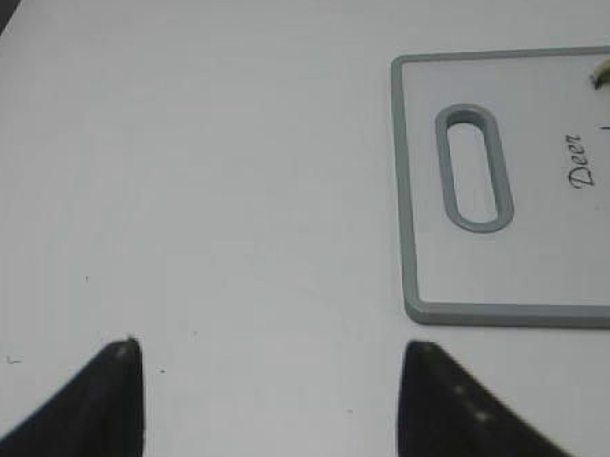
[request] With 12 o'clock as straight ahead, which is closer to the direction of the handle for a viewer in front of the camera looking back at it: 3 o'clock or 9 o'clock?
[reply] 9 o'clock
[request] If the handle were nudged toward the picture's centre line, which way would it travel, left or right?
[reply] left
